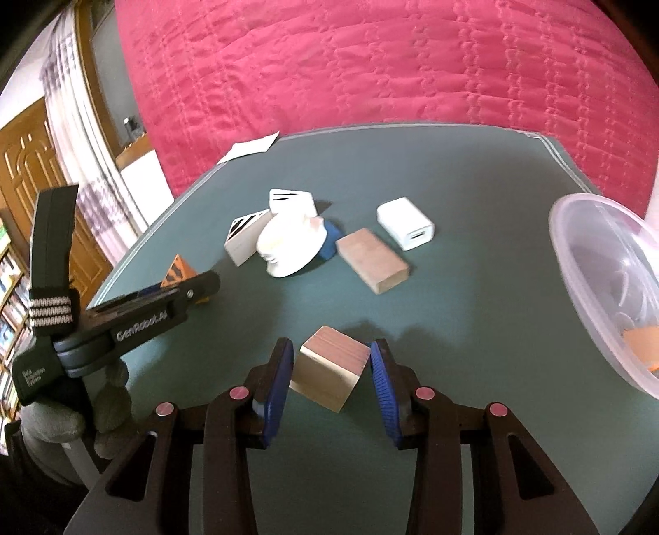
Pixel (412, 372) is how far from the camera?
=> Approximately 9.0 cm.
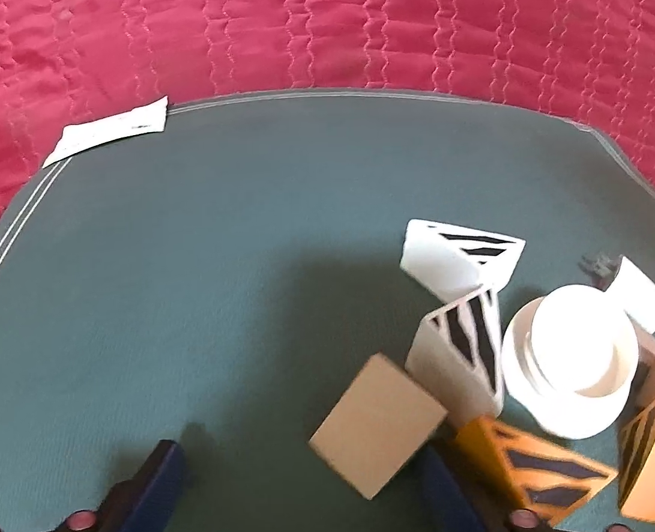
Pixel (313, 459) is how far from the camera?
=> Approximately 11.6 cm.
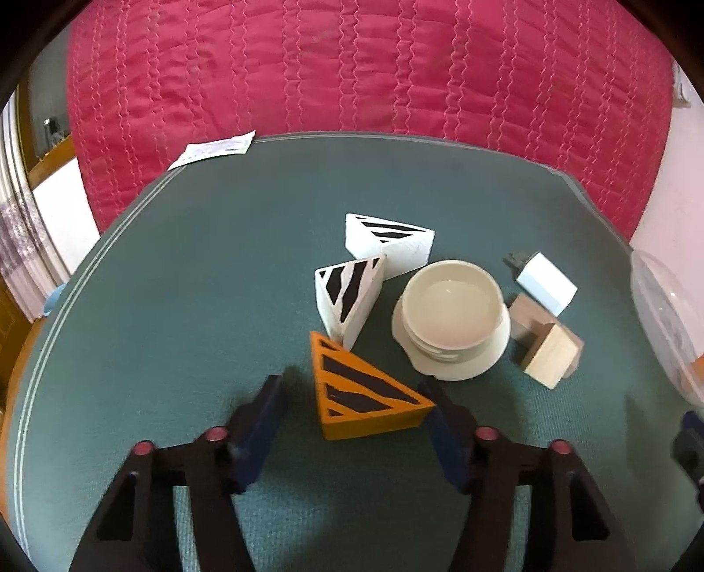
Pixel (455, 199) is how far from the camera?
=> Approximately 25.9 cm.
